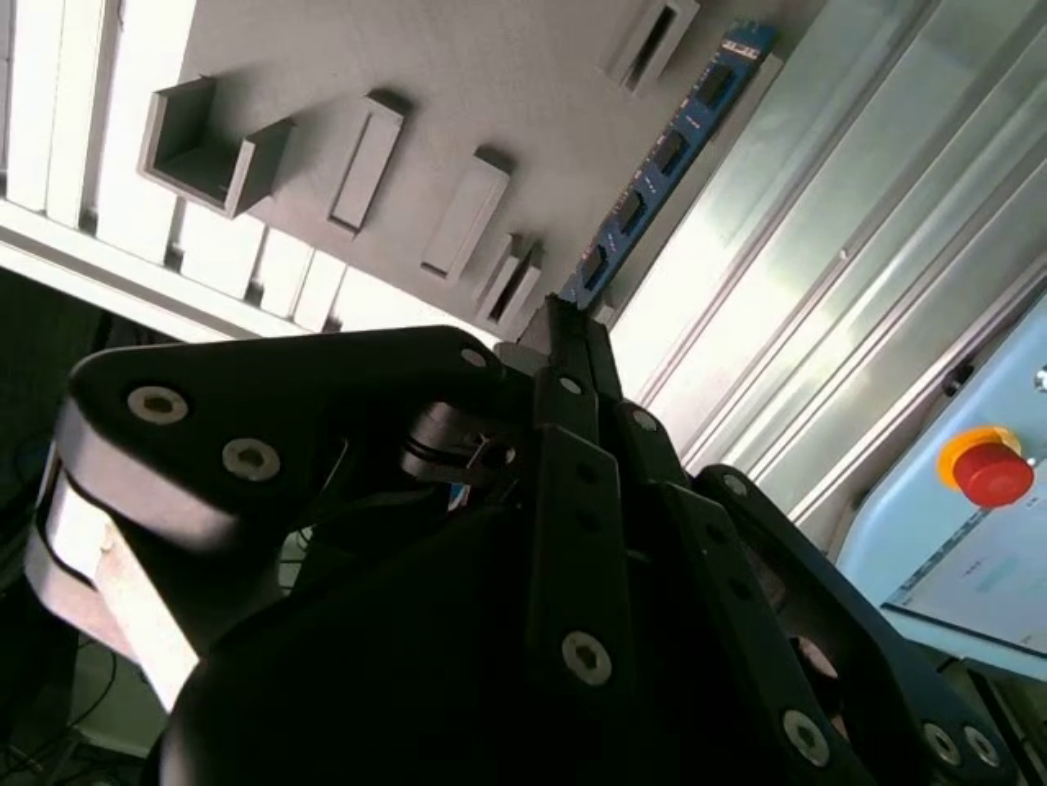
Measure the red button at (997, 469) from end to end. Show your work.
Actual span ≈ 2.8 cm
Endpoints: (969, 498), (1015, 452)
Span in pixels = √((1015 − 969)² + (498 − 452)²) = 65 px
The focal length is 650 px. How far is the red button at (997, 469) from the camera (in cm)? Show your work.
Depth = focal length × actual span ÷ span in pixels = 650 × 2.8 ÷ 65 = 28.0 cm
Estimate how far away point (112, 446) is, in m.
0.067
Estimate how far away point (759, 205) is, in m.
0.281
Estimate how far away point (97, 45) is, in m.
0.257
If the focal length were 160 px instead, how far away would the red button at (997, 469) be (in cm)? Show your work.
Depth = focal length × actual span ÷ span in pixels = 160 × 2.8 ÷ 65 = 6.9 cm
